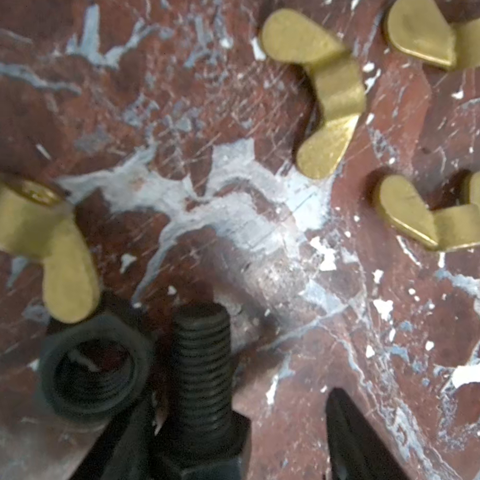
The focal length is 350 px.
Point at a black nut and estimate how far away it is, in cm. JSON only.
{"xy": [97, 353], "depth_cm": 8.9}
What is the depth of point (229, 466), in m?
0.084
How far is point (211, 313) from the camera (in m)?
0.087
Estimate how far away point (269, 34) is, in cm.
8.5
